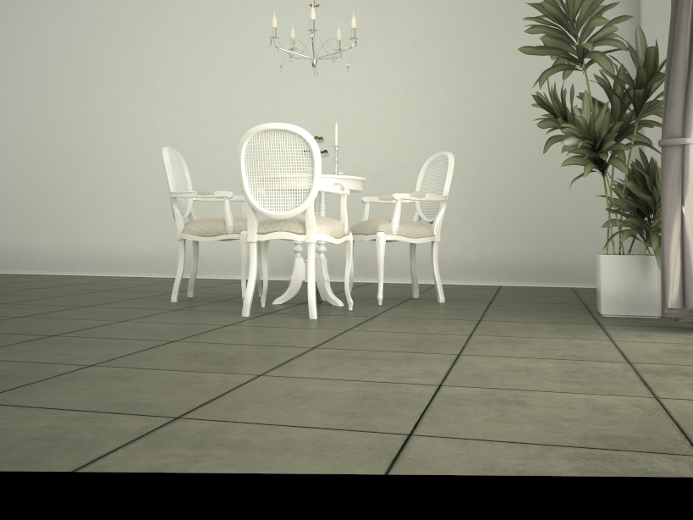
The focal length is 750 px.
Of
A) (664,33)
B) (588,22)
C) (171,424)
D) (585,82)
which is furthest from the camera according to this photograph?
(585,82)

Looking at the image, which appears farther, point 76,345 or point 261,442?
point 76,345

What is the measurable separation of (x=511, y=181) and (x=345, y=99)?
180 centimetres

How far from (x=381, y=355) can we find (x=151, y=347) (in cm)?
92

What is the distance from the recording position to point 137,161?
25.7 feet

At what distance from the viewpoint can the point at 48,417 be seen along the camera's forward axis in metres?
1.90

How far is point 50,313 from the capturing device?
426 cm

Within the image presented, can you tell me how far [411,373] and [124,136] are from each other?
20.2ft

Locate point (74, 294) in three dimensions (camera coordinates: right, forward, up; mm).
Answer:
(-2010, 5594, -250)

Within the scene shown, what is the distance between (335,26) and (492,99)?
5.71ft

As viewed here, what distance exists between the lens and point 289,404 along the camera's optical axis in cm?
207

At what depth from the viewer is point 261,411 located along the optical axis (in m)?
1.99

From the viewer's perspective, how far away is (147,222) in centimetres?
783

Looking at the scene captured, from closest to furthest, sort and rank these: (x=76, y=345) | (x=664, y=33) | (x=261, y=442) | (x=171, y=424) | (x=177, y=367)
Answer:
1. (x=261, y=442)
2. (x=171, y=424)
3. (x=177, y=367)
4. (x=76, y=345)
5. (x=664, y=33)

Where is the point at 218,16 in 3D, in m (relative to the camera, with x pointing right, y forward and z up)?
(-1.34, 7.58, 2.53)

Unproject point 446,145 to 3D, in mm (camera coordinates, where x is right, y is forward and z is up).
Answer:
(954, 7060, 1091)

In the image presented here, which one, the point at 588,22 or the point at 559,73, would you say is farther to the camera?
the point at 559,73

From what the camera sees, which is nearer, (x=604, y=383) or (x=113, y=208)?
(x=604, y=383)

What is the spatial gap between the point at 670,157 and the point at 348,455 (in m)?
2.75

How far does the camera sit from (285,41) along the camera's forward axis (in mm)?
7416

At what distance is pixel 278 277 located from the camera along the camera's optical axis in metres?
7.50

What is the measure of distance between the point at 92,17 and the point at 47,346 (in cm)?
594

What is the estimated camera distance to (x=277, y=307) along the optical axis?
15.5 ft
